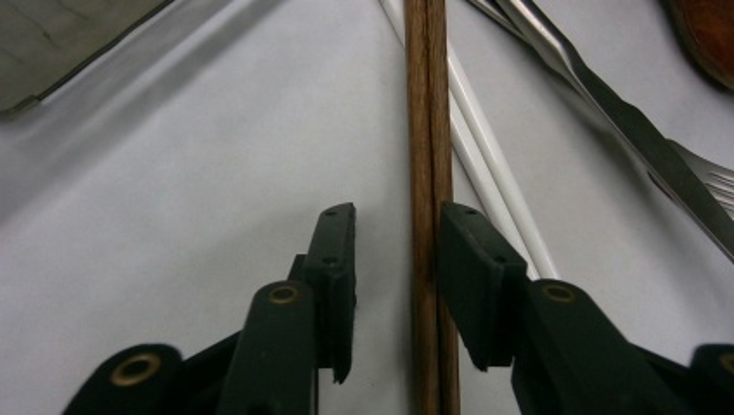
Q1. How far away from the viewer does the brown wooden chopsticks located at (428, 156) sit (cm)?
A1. 12.2cm.

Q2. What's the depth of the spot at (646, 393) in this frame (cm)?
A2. 4.7cm.

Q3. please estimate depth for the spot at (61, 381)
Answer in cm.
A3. 9.5cm.

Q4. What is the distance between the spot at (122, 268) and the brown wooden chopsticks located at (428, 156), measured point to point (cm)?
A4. 9.6cm.

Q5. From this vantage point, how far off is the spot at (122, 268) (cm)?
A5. 10.3cm.

